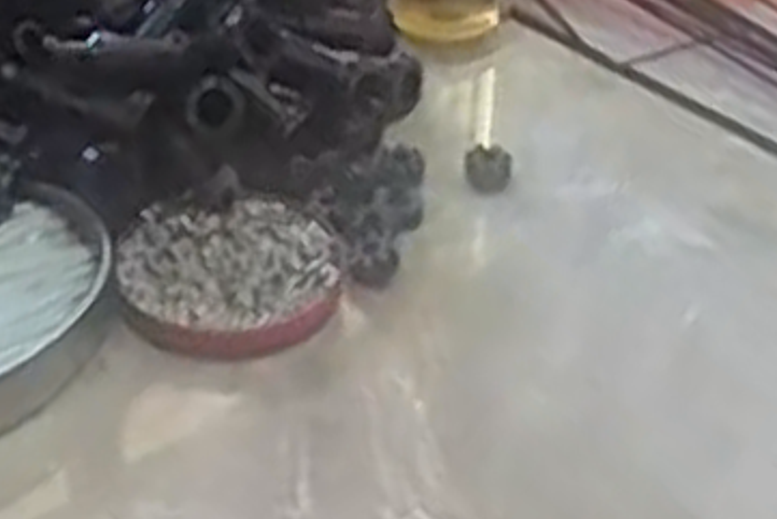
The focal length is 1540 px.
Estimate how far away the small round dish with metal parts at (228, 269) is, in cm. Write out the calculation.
Edge pixels: (115, 276), (342, 276)
Real span ≈ 8.2 cm
Apparent span = 342 − 115 = 227 px
Distance = focal length × real span ÷ apparent span = 1540 × 8.2 ÷ 227 = 55.6 cm
